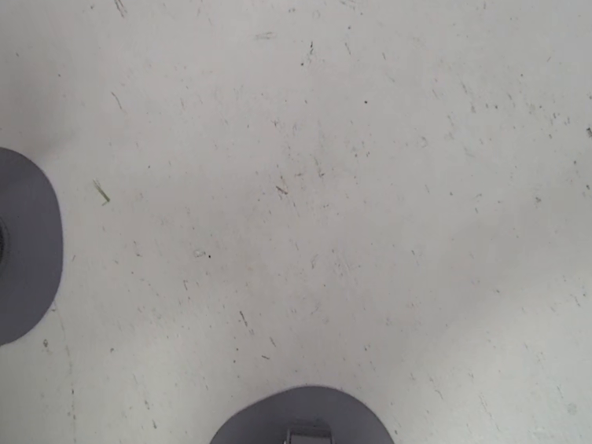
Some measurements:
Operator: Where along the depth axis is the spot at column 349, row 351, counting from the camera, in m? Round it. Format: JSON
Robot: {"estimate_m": 0.21}
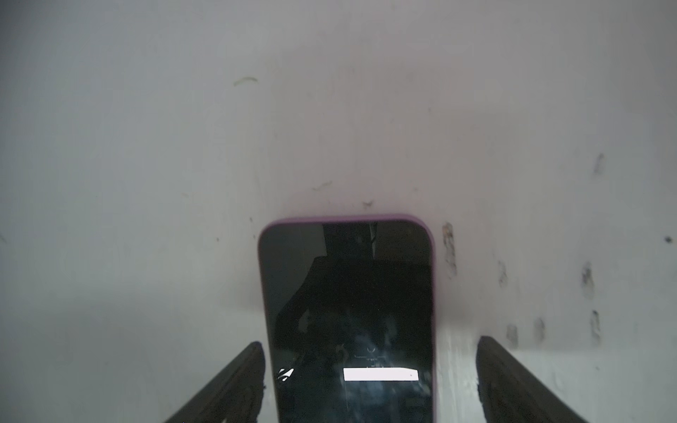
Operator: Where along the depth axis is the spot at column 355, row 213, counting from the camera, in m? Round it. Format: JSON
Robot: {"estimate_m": 0.10}
